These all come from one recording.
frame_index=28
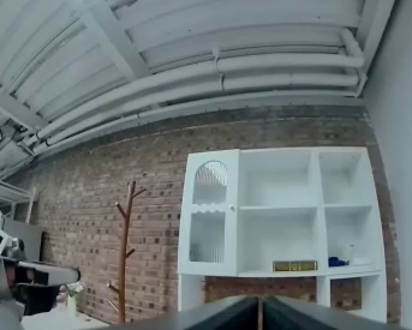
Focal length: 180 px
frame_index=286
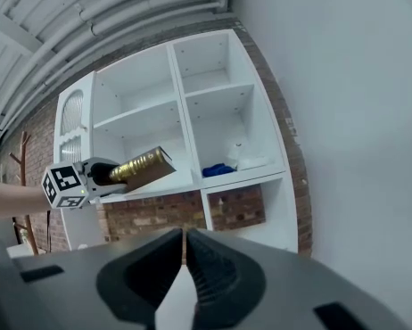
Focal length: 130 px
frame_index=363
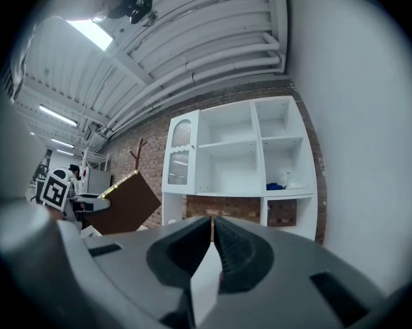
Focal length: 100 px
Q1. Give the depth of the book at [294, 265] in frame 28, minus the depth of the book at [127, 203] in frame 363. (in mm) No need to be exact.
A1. 419 millimetres

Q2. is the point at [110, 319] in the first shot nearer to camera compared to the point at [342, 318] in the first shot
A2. No

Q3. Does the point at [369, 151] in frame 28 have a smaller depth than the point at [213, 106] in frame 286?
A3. No

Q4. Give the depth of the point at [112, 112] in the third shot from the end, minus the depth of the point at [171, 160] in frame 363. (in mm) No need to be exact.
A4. 1018 millimetres

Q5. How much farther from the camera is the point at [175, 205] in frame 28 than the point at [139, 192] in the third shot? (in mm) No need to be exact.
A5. 1049 millimetres

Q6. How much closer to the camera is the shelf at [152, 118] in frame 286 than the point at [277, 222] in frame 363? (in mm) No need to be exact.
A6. 99 millimetres

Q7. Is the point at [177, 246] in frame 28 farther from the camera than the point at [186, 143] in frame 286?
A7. Yes

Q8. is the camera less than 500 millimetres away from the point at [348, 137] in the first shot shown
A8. No

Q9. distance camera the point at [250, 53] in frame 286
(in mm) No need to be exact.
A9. Approx. 792 millimetres

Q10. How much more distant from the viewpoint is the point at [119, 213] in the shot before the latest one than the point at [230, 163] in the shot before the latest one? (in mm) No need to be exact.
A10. Approx. 177 millimetres

